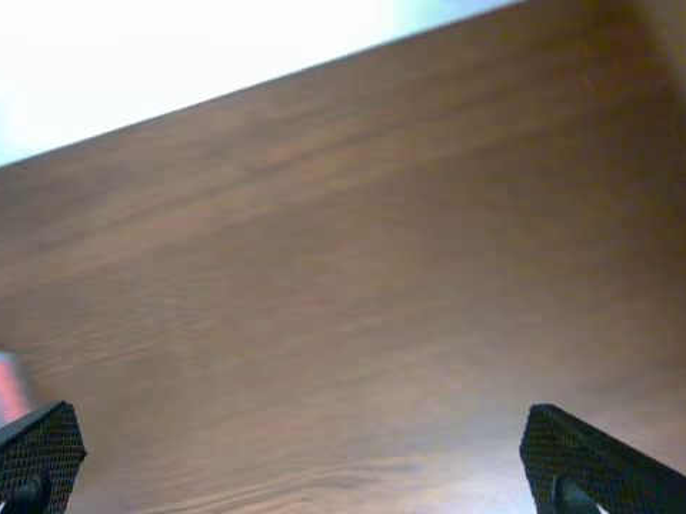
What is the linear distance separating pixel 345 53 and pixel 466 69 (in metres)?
0.131

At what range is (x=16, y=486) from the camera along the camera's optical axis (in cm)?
7.0

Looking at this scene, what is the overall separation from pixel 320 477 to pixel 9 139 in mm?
462

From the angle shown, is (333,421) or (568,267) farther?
(568,267)

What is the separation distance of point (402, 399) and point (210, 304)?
20.4 cm

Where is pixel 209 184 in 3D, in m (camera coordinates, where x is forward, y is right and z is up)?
(0.480, -0.142, 0.077)

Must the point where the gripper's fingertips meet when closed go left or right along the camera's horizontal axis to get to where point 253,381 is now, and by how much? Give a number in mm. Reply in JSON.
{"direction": "left", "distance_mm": 76}

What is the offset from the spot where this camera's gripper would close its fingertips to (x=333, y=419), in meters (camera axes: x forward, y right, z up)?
(0.336, 0.000, -0.116)

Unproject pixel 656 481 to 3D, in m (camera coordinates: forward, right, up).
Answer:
(0.066, 0.042, -0.030)

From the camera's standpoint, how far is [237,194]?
0.477 m

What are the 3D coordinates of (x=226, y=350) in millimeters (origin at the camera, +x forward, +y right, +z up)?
(443, -114, -91)

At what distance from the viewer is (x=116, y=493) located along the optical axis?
41.3 centimetres

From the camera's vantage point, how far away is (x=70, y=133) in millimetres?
477

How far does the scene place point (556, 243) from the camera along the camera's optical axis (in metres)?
0.467

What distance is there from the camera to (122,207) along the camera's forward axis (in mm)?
474

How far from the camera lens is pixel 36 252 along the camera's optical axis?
18.23 inches

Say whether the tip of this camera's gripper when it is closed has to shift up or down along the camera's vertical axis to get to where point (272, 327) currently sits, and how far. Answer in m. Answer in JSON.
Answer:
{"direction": "down", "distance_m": 0.034}

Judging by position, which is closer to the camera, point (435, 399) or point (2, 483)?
point (2, 483)

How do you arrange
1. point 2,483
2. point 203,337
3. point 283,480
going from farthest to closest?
1. point 203,337
2. point 283,480
3. point 2,483

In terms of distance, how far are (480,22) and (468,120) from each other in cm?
12.0

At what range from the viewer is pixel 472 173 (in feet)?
1.584

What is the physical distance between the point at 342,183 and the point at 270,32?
16.1 cm

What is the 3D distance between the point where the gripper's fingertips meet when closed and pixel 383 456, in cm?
36.3

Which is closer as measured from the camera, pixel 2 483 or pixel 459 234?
pixel 2 483

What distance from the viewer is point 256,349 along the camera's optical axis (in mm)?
443

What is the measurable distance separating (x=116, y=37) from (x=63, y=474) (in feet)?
1.295

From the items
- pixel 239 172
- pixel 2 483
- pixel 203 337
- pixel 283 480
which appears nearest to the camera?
pixel 2 483
